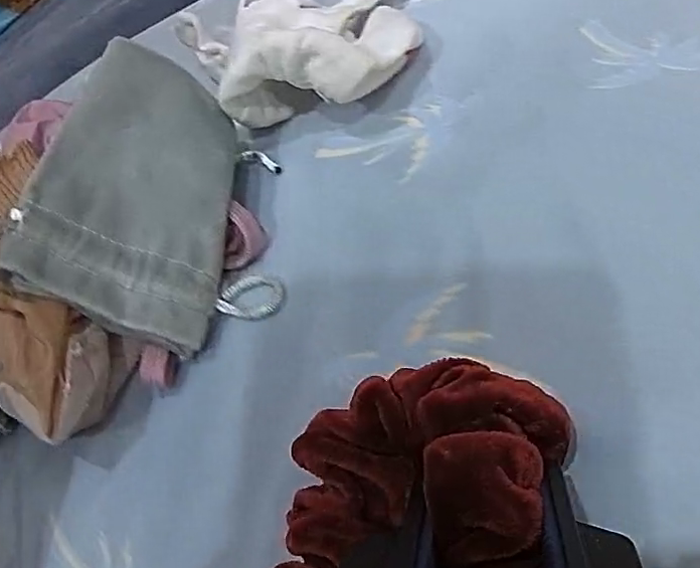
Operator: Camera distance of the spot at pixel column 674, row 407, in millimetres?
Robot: roughly 114 millimetres
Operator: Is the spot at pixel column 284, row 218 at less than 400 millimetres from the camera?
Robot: yes
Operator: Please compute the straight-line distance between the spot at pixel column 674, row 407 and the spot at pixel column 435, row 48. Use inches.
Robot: roughly 6.4 inches
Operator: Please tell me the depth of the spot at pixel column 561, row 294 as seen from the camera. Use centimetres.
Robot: roughly 14.1 centimetres
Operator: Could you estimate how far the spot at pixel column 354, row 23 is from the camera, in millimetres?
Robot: roughly 230 millimetres
